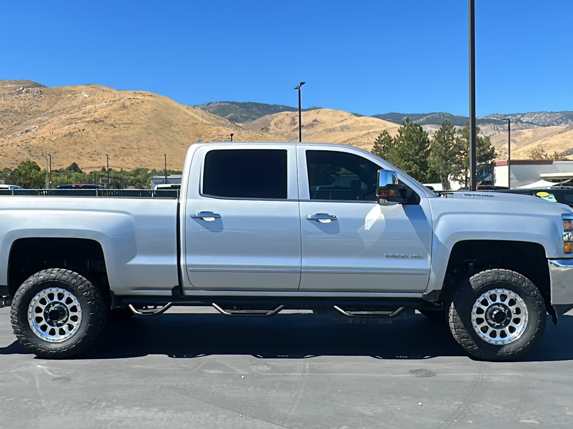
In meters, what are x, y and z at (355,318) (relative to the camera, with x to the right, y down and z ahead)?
(0.66, 1.00, 6.11)

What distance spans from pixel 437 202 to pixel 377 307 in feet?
3.87

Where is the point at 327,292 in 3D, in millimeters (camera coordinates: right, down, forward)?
(404, 770, 6235)

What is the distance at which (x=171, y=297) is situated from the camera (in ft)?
20.5

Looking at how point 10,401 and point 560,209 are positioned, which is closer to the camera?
point 10,401

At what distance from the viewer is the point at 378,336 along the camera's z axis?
739 cm

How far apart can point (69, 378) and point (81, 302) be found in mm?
797

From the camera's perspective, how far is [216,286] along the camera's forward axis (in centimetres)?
619

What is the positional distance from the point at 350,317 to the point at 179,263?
1732mm

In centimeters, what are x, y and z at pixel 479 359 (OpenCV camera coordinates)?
(191, 144, 634)

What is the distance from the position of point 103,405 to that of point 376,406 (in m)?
2.13

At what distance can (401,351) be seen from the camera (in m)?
6.70

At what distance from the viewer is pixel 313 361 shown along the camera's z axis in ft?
20.6

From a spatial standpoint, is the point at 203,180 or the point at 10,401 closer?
the point at 10,401

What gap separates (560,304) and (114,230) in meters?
4.37

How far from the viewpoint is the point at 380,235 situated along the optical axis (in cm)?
610

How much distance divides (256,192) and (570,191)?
47.9ft

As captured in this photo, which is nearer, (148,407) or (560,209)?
(148,407)

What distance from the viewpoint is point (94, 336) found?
20.4 feet

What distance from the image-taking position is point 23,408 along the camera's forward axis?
16.1ft

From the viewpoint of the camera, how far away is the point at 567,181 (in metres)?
48.8
